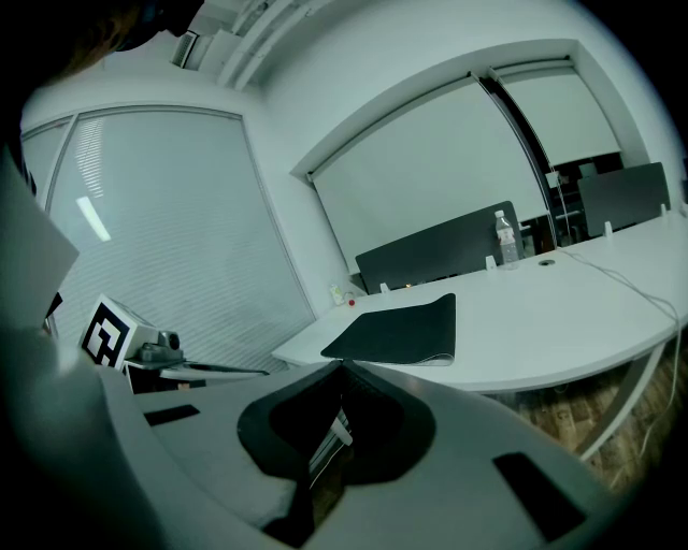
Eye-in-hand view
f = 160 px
Tell me the distance from the viewpoint to the point at (335, 270). Round it.

116 centimetres

Estimate depth: the point at (446, 355). Round it.

29 centimetres

Between the point at (397, 346) and the point at (420, 229), what's closest to the camera?

The point at (397, 346)

Tell which is farther away: the point at (406, 220) or the point at (444, 214).

The point at (406, 220)

Depth estimate for the point at (311, 328), please. Round it.

82 centimetres

What's the distance between the point at (406, 220) and the point at (311, 328)? Round it.

80 centimetres

Taking depth into account, what's the distance between the point at (444, 214) and the point at (397, 346)? Round it.

74 centimetres

